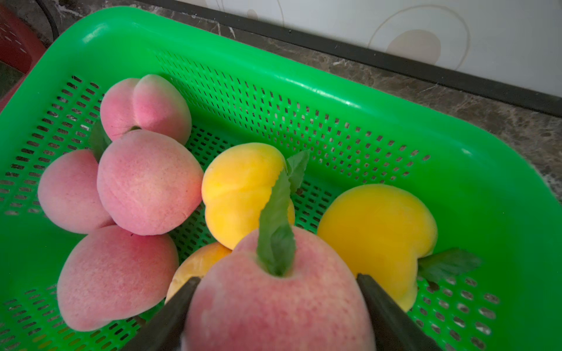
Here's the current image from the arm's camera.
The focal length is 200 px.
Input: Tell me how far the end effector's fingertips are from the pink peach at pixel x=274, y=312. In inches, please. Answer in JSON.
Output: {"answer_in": 1.5}
